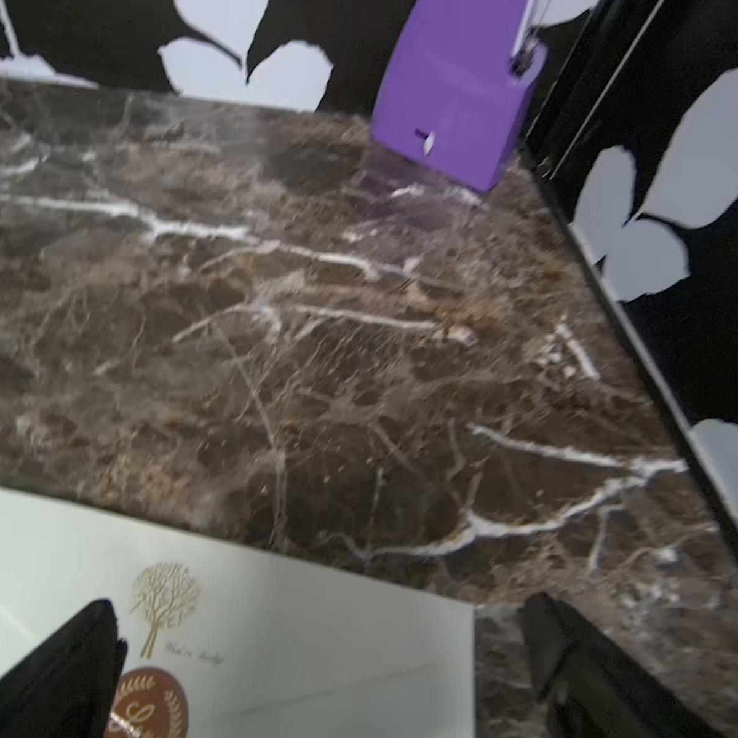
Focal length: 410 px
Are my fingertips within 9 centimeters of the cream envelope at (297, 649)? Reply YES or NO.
YES
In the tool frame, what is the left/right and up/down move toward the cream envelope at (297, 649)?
1.0 centimeters to the left and 6.2 centimeters down
